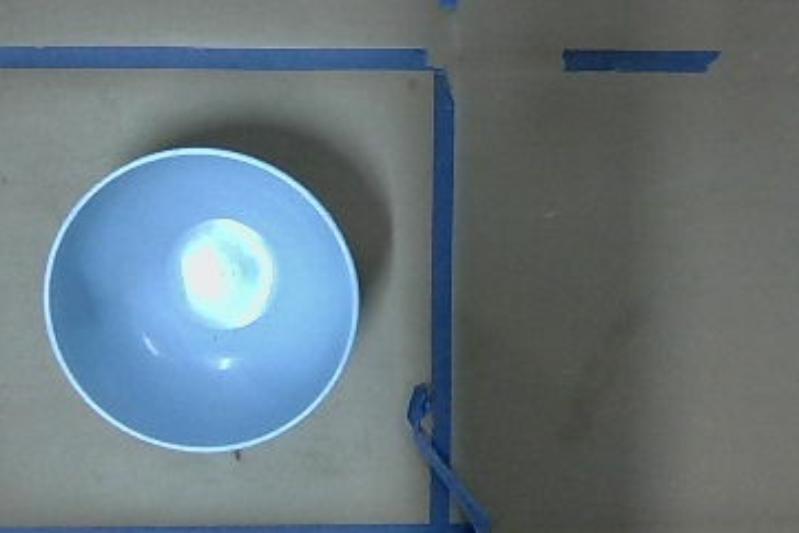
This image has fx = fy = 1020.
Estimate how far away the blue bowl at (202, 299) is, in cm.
44.5
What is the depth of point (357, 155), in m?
0.484
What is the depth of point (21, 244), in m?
0.487
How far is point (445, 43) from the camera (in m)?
0.475
